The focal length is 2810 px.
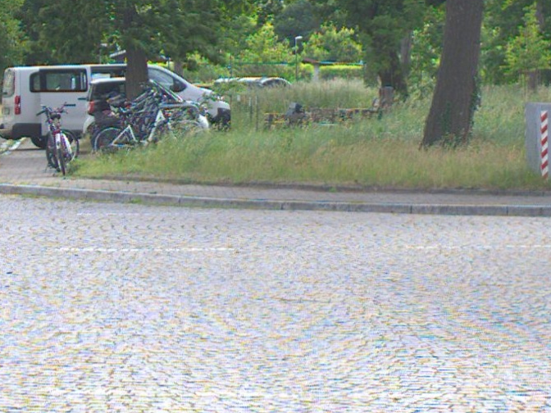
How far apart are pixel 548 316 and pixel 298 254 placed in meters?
6.00

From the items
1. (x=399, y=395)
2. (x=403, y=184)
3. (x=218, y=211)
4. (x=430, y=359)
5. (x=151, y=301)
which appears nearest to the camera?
(x=399, y=395)

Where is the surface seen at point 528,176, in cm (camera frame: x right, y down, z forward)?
(307, -36, 3425)

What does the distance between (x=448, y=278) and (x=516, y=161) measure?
19.4 m

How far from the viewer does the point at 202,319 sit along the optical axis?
17531mm

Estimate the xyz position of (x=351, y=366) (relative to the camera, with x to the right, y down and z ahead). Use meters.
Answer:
(0.40, 0.83, 14.78)

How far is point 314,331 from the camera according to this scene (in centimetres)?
1664

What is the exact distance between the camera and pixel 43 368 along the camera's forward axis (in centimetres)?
1444

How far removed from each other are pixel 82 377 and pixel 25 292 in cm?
556

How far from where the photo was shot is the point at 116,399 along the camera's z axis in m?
13.2

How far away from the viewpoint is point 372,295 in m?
19.6

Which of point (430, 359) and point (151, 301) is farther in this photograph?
point (151, 301)

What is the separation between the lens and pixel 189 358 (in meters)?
15.0

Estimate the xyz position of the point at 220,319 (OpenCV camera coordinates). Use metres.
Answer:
(-0.34, 0.70, 17.44)

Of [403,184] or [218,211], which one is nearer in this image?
[218,211]

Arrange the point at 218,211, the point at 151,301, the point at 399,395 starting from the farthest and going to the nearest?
the point at 218,211 > the point at 151,301 > the point at 399,395

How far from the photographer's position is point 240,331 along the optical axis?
54.5 feet

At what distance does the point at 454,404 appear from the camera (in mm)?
13140

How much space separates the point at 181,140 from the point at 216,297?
2706 cm

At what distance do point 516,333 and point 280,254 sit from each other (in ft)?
23.6

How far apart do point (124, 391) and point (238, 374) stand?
0.93m

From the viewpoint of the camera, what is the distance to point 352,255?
2372 centimetres
